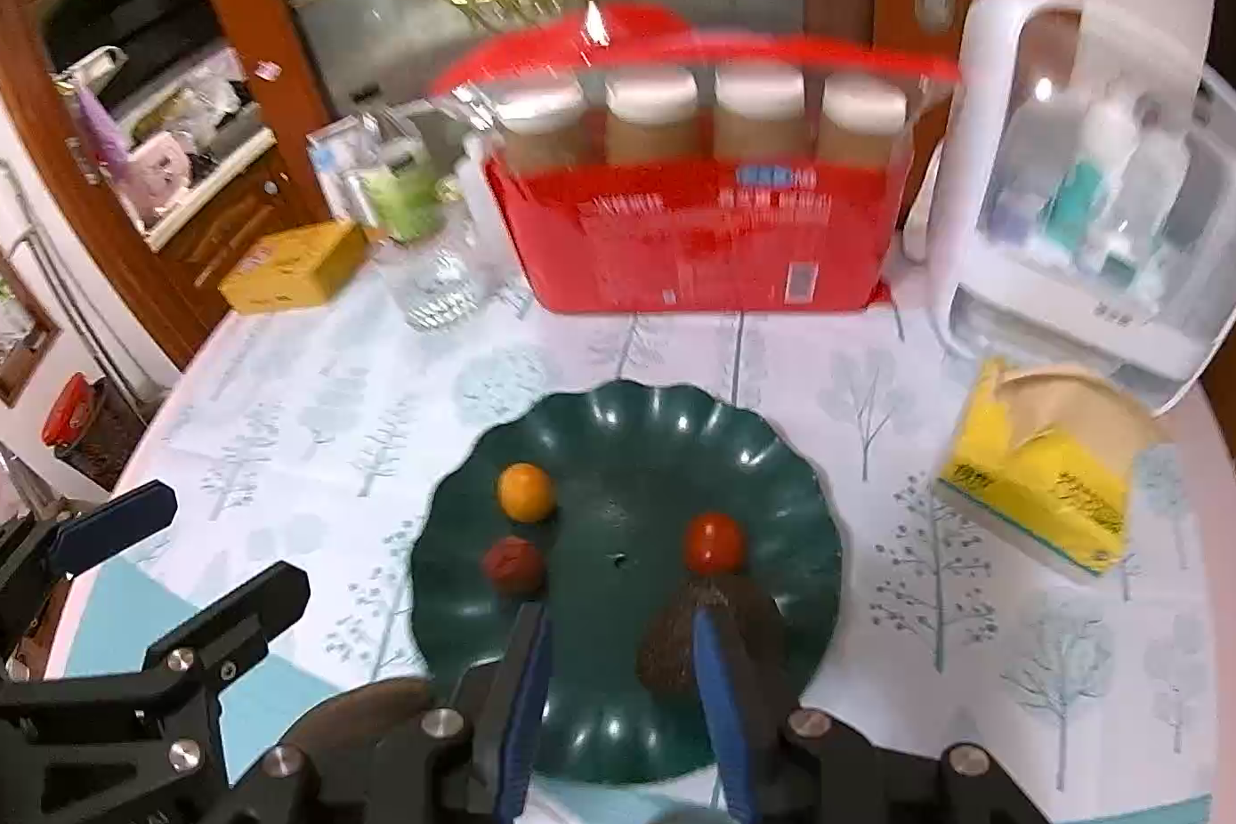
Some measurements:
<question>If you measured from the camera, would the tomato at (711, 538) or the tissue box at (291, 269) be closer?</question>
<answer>the tomato</answer>
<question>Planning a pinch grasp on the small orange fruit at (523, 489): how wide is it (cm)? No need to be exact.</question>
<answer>approx. 3 cm</answer>
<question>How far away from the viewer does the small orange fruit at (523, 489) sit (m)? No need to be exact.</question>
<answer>approx. 0.31 m</answer>
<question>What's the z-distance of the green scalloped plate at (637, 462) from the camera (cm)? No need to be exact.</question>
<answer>approx. 34 cm</answer>
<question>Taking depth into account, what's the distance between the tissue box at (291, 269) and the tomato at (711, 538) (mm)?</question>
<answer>approx. 522 mm</answer>
